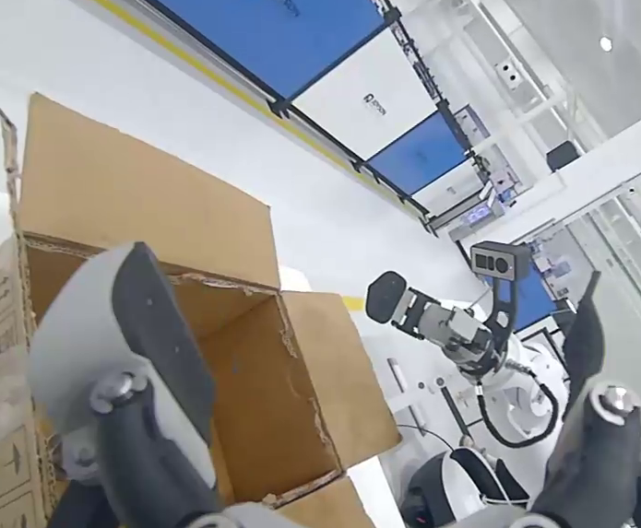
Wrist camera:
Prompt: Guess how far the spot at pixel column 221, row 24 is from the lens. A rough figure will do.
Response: About 2.6 m

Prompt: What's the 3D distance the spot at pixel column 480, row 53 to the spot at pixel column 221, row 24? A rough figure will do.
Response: About 5.2 m

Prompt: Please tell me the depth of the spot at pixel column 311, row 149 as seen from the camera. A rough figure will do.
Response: About 3.6 m

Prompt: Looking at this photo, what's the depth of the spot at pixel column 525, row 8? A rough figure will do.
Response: About 6.3 m

